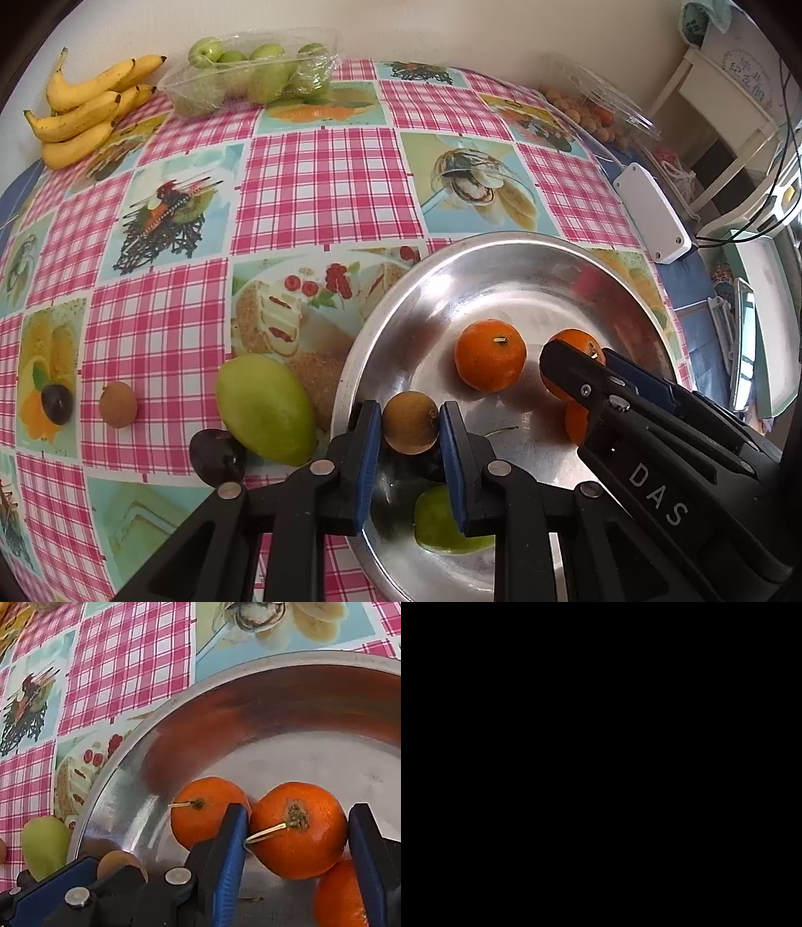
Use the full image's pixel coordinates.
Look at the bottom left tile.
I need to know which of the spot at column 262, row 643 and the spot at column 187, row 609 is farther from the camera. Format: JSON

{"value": "spot at column 187, row 609"}

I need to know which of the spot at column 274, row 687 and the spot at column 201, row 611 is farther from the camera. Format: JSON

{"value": "spot at column 201, row 611"}

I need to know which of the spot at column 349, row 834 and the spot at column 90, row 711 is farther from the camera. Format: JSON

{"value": "spot at column 90, row 711"}

